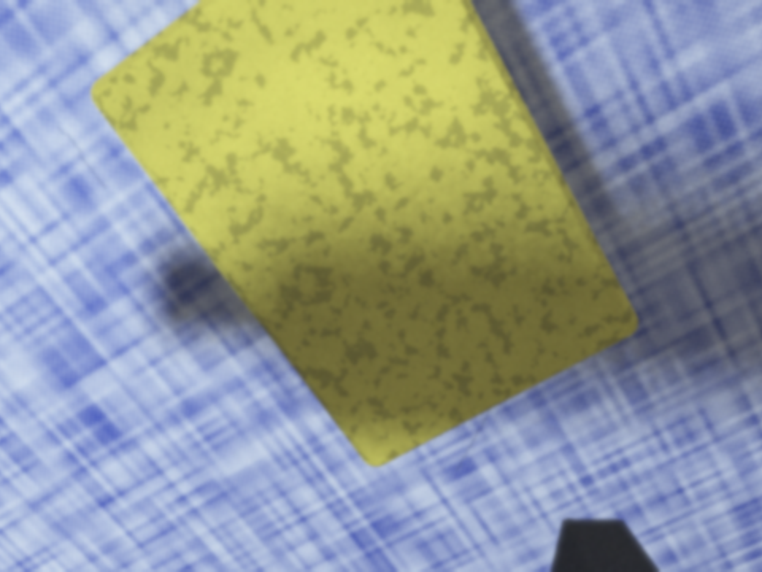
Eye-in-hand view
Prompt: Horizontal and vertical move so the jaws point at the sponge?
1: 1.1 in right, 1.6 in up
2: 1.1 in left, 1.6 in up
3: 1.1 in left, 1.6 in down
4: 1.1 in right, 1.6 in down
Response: 1

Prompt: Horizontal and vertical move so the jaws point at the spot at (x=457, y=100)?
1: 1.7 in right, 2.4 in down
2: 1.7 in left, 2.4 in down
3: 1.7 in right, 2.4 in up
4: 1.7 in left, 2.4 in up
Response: 3

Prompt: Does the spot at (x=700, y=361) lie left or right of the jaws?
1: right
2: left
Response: 1

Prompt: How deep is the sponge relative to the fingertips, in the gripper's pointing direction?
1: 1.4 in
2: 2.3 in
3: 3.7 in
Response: 2

